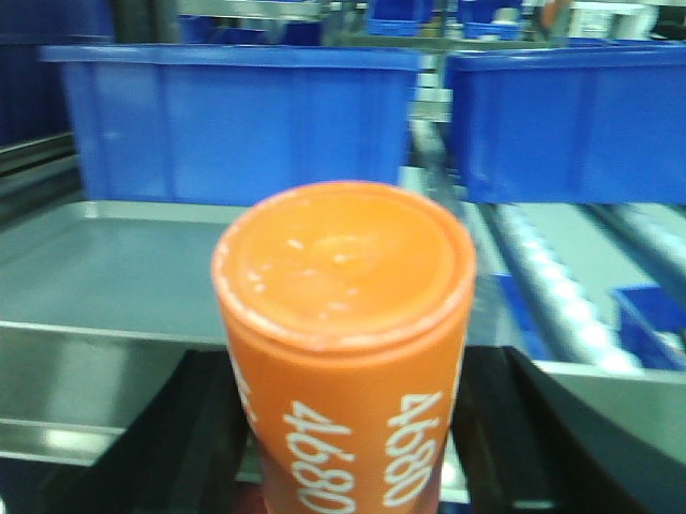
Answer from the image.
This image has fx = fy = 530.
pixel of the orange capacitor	x=343, y=268
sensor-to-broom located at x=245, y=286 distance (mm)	Not found
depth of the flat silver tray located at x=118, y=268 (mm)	421
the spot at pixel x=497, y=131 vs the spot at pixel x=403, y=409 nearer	spot at pixel x=403, y=409
